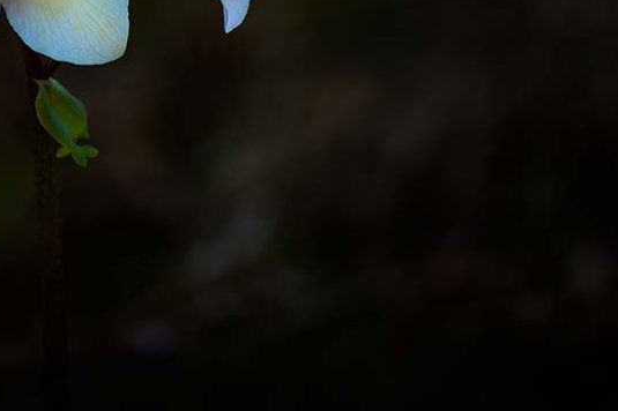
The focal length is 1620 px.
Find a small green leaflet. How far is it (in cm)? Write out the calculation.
Location: (64, 120)
Edge pixels: (44, 81), (86, 164)
Size in the image = √((86 - 44)² + (164 - 81)²) = 93 px
True size ≈ 1.9 cm
Distance from the camera = focal length × true size / size in the image = 1620 × 1.9 / 93 = 33.1 cm
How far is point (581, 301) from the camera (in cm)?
48.8
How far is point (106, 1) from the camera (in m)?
0.330
